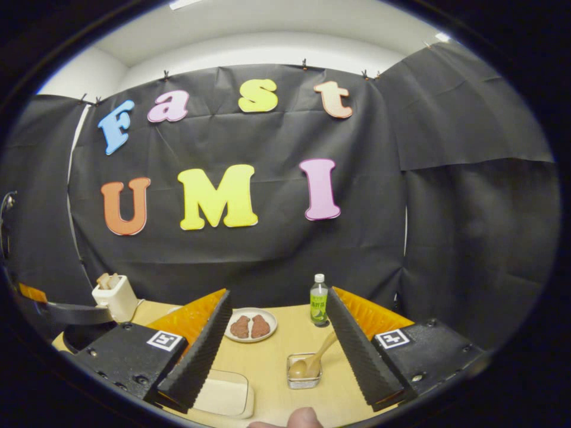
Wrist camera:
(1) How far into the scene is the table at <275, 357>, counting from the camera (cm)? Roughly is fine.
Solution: The photo places the table at <275, 357> at a depth of 38cm.
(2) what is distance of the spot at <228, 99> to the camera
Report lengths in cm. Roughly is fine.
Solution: From where the picture was taken, the spot at <228, 99> is about 75cm away.
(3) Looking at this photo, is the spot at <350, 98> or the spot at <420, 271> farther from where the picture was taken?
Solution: Looking at the spot at <350, 98> and the spot at <420, 271>, the one further back is the spot at <350, 98>.
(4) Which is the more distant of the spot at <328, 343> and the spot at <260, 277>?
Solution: Given the spot at <328, 343> and the spot at <260, 277>, the farther one from the lens is the spot at <260, 277>.
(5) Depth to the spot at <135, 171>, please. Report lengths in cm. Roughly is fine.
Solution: As far as I can tell, the spot at <135, 171> is 67cm from the camera.
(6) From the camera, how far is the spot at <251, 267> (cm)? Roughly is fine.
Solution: The z-distance from the camera to the spot at <251, 267> is 79cm.
